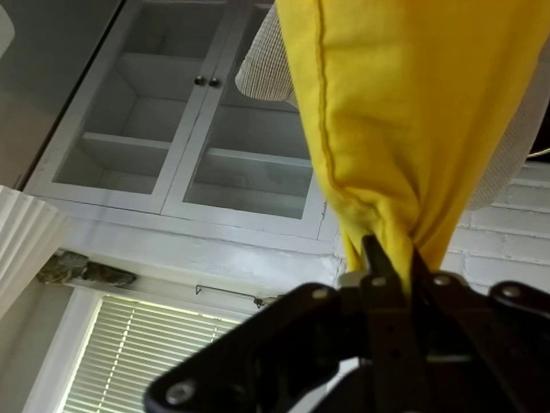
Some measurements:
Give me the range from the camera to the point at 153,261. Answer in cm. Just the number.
126.0
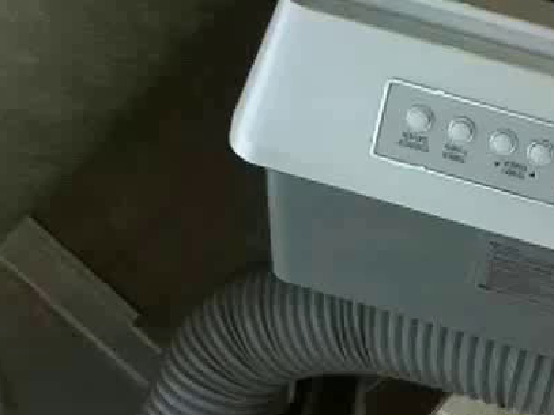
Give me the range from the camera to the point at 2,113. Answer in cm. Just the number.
87.8
